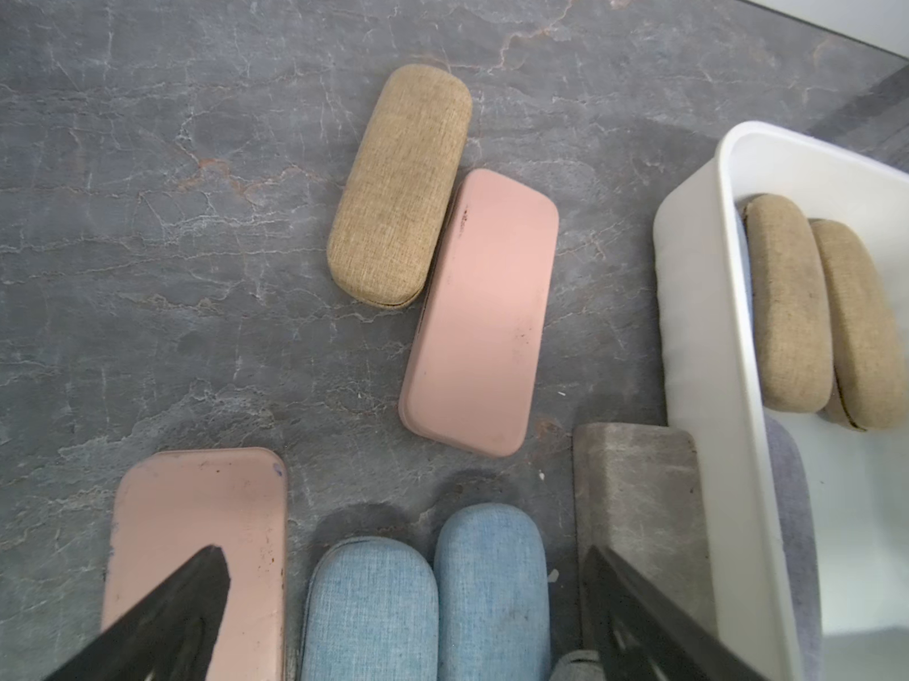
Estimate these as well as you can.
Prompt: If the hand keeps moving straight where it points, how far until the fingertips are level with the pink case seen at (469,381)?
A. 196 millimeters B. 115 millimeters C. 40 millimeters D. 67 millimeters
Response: B.

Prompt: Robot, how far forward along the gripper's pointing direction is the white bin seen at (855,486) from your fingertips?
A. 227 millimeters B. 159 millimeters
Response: B.

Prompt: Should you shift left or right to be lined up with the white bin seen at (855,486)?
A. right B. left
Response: A.

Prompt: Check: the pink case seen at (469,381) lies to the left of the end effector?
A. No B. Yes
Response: A.

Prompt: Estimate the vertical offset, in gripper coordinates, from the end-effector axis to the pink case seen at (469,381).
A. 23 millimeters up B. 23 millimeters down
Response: B.

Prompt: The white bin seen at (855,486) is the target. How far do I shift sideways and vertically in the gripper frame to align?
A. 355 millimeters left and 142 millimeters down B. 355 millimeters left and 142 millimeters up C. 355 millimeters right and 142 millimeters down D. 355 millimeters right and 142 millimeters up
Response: C.

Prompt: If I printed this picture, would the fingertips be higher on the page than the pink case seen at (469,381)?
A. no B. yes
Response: A.

